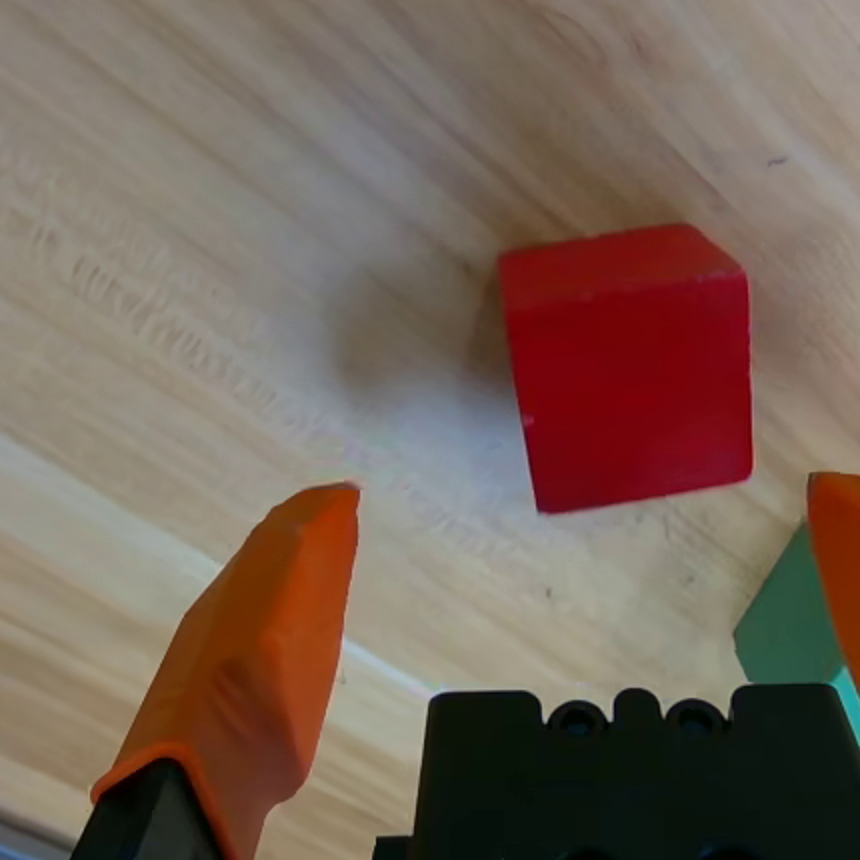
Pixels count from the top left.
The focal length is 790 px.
I'm curious how wide the smooth small red cube is. Measure in inches.
1.5
Depth estimate for the smooth small red cube, please. Measure in inches.
5.1
